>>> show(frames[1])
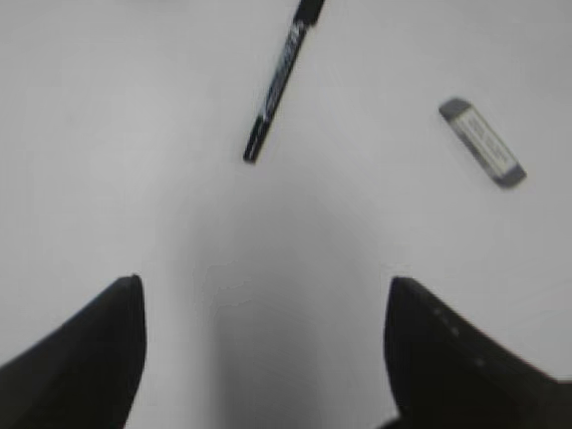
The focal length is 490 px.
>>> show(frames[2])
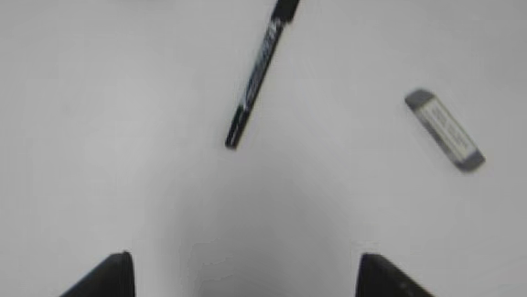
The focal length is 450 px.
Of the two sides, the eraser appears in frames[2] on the right.
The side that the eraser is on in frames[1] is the right.
